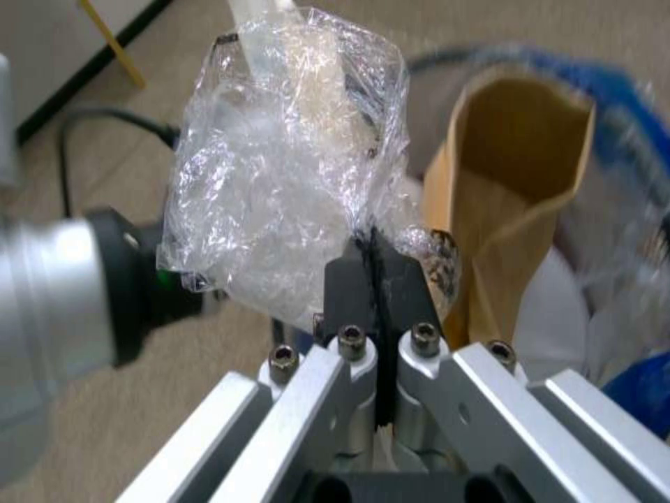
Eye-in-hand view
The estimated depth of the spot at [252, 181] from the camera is 14.1 cm.
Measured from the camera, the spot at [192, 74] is 132.9 cm away.
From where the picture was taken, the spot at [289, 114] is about 14.5 cm away.
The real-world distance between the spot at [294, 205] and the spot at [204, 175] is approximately 4.0 cm.
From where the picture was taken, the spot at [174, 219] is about 14.2 cm away.
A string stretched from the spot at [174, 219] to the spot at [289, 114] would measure 5.9 cm.
